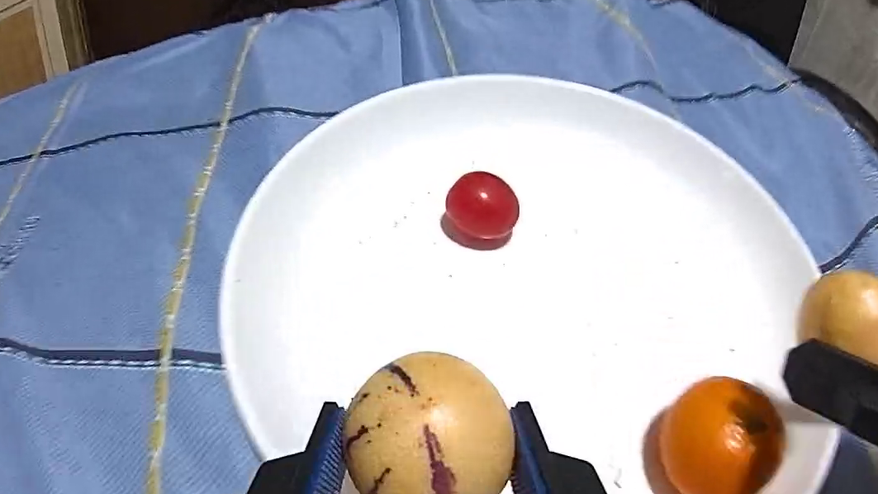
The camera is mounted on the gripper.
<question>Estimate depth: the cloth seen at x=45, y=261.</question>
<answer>Looking through the camera, the cloth seen at x=45, y=261 is about 22.3 cm away.</answer>
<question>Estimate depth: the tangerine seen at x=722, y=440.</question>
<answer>Looking through the camera, the tangerine seen at x=722, y=440 is about 13.3 cm away.</answer>
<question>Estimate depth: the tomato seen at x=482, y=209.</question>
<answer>Looking through the camera, the tomato seen at x=482, y=209 is about 20.9 cm away.</answer>
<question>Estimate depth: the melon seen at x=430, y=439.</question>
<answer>Looking through the camera, the melon seen at x=430, y=439 is about 9.5 cm away.</answer>
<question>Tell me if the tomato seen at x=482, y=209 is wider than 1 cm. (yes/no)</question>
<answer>yes</answer>
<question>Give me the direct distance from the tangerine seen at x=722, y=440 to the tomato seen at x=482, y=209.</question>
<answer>A straight line from the tangerine seen at x=722, y=440 to the tomato seen at x=482, y=209 would be 13.0 cm long.</answer>
